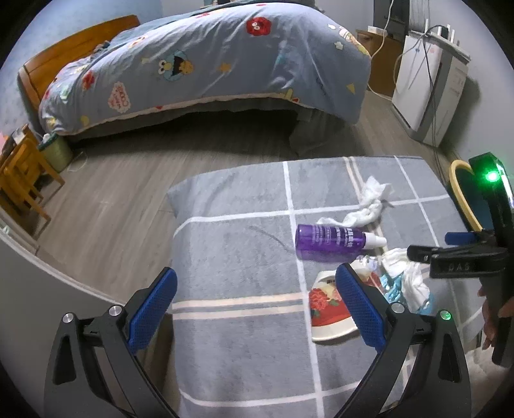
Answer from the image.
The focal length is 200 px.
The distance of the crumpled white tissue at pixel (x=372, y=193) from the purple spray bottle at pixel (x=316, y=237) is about 11.5cm.
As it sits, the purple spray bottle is 2.9cm tall.
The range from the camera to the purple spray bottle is 22.2cm.
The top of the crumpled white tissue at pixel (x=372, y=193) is 3.3cm above the table.
